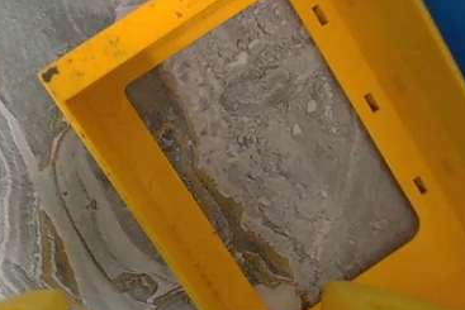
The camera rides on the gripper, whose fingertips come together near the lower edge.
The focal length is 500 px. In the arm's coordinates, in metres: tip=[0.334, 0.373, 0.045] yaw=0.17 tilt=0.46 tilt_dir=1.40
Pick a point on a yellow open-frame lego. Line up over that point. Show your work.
Yellow open-frame lego: at (202, 198)
Where the gripper would land: (179, 272)
Gap right in the picture ≈ 0.006 m
Gap up in the picture ≈ 0.016 m
Picture right, in the arm's axes = (cos(yaw), sin(yaw)) = (cos(0.17), sin(0.17)) = (0.986, 0.169)
Picture up, in the arm's axes = (-sin(yaw), cos(yaw)) = (-0.169, 0.986)
Move = gap right × picture right + gap up × picture up = 0.006 × (0.986, 0.169) + 0.016 × (-0.169, 0.986) = (0.003, 0.017) m
Goal = tip + move = (0.334, 0.373) + (0.003, 0.017) = (0.337, 0.390) m
Length of the move = √(0.003² + 0.017²) = 0.017 m
Lined up already (within 0.02 m)? 0.017 < 0.02, so yes
